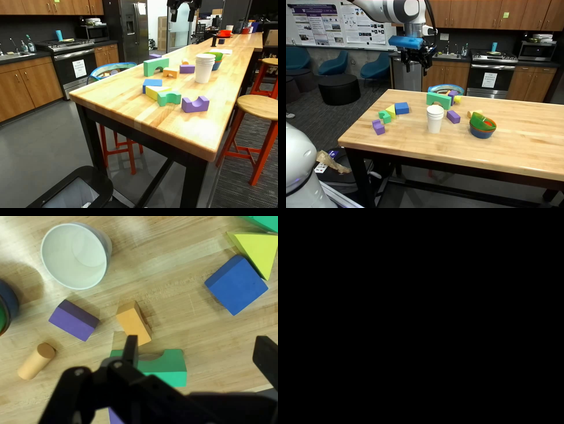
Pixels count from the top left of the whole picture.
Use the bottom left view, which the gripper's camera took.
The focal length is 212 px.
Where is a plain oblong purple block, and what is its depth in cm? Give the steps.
Location: (71, 323)
Edges: (55, 309), (93, 331)
Size in pixels = sqrt((93 - 55)^2 + (331 - 309)^2) = 44 px
Real size ≈ 7.4 cm
Distance from the camera = focal length * real size / size in pixels = 212 * 7.4 / 44 = 35.7 cm
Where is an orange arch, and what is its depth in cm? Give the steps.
Location: (134, 323)
Edges: (123, 304), (144, 343)
Size in pixels = sqrt((144 - 123)^2 + (343 - 304)^2) = 44 px
Real size ≈ 8.3 cm
Distance from the camera = focal length * real size / size in pixels = 212 * 8.3 / 44 = 40.0 cm
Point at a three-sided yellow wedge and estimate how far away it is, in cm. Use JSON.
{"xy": [258, 250], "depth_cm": 33.3}
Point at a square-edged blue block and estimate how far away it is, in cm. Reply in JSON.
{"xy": [236, 286], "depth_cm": 36.0}
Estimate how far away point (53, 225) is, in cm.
34.7
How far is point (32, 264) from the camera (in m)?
0.37
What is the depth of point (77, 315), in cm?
38.7
